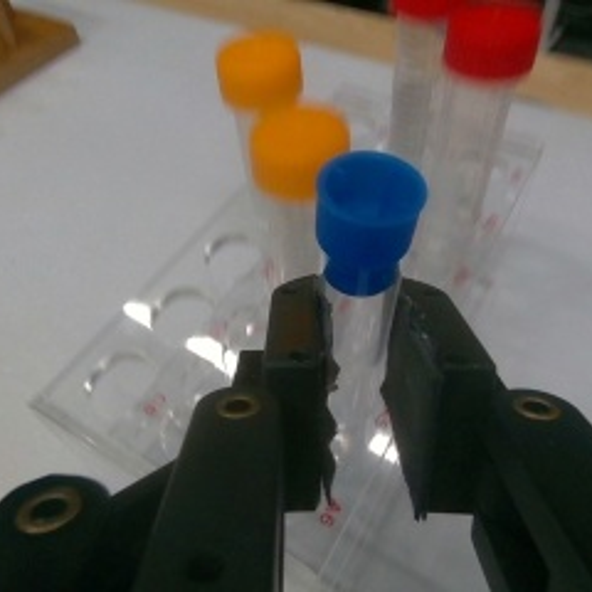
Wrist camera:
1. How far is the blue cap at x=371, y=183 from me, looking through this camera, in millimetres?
About 65 millimetres
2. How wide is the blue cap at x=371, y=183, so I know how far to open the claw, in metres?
About 0.012 metres
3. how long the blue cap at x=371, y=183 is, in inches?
About 0.7 inches
